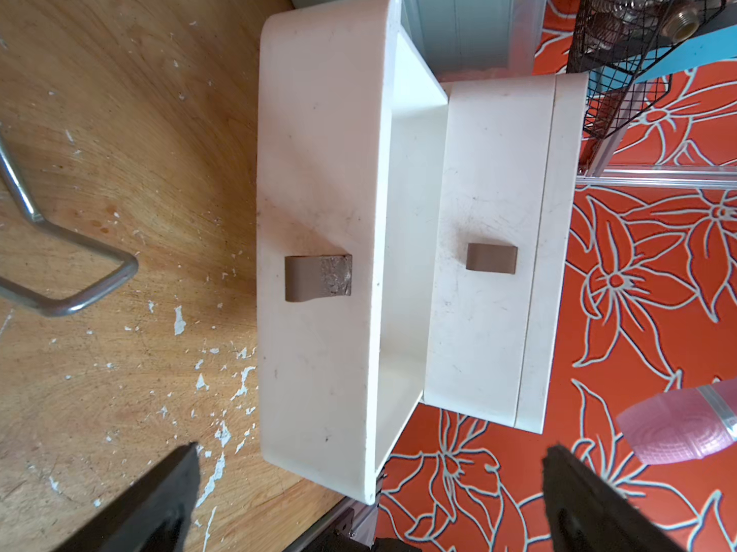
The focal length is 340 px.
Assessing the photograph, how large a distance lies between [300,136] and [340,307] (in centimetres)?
8.9

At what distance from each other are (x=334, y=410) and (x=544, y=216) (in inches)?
7.78

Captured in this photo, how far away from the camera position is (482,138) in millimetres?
267

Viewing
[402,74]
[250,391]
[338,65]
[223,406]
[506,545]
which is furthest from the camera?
[506,545]

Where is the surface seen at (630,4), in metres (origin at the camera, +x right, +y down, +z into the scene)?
(0.246, -0.240, 0.319)

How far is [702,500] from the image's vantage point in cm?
64.4

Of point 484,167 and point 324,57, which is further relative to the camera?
point 484,167

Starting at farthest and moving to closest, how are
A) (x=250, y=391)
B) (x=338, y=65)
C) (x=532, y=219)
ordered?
(x=250, y=391)
(x=532, y=219)
(x=338, y=65)

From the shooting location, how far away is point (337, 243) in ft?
0.59

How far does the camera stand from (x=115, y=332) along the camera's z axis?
0.20 m

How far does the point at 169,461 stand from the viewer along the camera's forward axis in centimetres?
8.7

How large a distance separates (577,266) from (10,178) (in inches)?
36.09

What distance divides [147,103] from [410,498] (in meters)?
0.87

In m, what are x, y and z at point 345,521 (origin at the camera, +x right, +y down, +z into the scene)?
(-0.040, 0.396, 0.595)

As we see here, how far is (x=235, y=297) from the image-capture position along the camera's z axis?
0.947 feet

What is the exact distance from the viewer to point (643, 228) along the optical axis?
77.3 cm

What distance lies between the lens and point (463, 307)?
0.930ft

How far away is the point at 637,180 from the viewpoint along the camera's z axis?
788mm

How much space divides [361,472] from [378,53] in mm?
206

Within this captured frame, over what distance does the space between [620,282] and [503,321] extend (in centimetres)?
66.7

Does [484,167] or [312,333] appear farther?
[484,167]

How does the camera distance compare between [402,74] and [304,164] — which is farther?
[402,74]

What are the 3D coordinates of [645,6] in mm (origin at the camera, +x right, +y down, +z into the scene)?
(256, -234, 312)
